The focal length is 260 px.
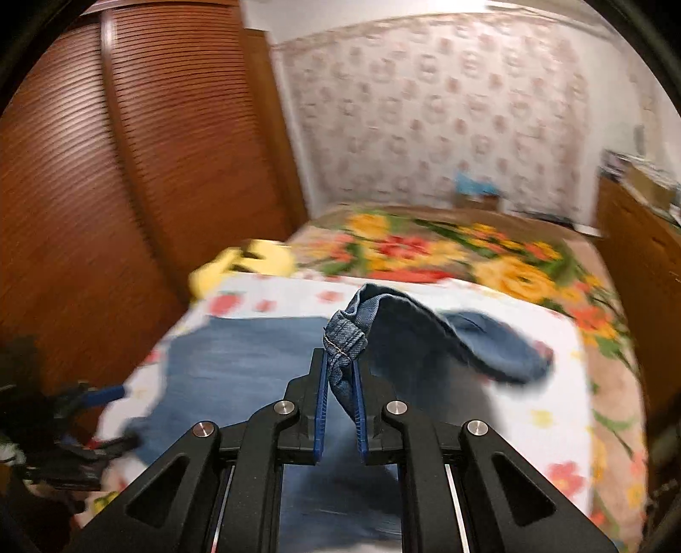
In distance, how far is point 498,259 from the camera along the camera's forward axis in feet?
3.146

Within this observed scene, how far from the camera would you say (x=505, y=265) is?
3.030 ft

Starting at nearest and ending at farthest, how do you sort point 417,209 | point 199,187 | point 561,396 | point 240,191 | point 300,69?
point 561,396 < point 199,187 < point 240,191 < point 417,209 < point 300,69

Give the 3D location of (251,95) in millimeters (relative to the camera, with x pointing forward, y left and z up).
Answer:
(1049, 409, 868)

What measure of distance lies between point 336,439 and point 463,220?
1.279m

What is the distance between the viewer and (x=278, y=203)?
1344 millimetres

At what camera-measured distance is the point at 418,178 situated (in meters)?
1.942

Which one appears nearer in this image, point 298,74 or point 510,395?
point 510,395

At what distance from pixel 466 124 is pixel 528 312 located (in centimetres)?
174.3

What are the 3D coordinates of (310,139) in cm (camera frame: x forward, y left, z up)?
(212.3, 24.7, 116.9)

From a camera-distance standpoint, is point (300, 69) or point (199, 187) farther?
point (300, 69)

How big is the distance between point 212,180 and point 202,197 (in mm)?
90

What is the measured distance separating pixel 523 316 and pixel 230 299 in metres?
0.527

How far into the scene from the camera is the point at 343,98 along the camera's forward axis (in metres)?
1.800

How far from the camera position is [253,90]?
1.050m

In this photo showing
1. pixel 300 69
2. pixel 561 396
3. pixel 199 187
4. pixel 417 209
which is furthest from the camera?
pixel 300 69

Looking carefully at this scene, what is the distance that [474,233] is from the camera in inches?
45.30

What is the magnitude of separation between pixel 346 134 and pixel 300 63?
750 mm

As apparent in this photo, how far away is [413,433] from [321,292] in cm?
43.3

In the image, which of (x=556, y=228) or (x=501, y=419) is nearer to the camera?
(x=501, y=419)

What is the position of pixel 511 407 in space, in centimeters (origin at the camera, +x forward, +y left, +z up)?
(24.5, -19.9, -14.6)

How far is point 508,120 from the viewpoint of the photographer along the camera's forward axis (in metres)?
1.399

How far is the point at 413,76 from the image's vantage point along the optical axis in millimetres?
1511
